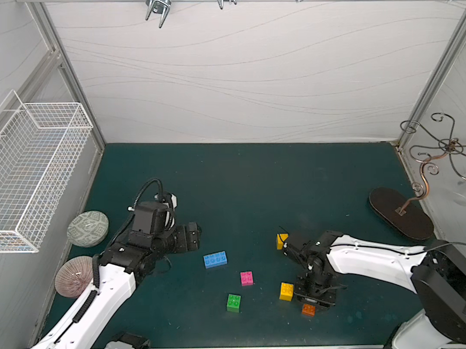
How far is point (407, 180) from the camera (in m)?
1.146
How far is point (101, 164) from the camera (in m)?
1.182
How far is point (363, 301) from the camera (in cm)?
85.6
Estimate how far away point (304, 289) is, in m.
0.767
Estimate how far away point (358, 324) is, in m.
0.829
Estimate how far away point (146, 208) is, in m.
0.625
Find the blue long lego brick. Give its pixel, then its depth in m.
(212, 260), 0.916 m
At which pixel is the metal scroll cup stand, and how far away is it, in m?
(432, 154), 0.814 m
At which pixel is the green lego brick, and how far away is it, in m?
(234, 301), 0.818 m
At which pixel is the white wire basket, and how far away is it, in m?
(0, 193), 0.693 m
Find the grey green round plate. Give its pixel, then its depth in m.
(86, 229), 0.977 m
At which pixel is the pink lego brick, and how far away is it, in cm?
(247, 277), 88.1 cm
